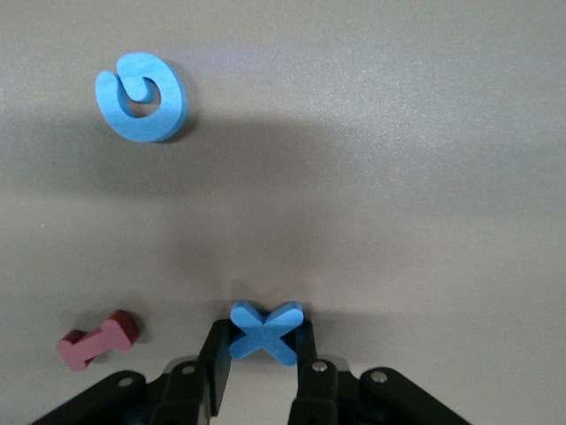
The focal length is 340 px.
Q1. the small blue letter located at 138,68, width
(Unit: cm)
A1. About 3.2 centimetres across.

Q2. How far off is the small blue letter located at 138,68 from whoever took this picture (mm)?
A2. Roughly 124 millimetres from the viewpoint.

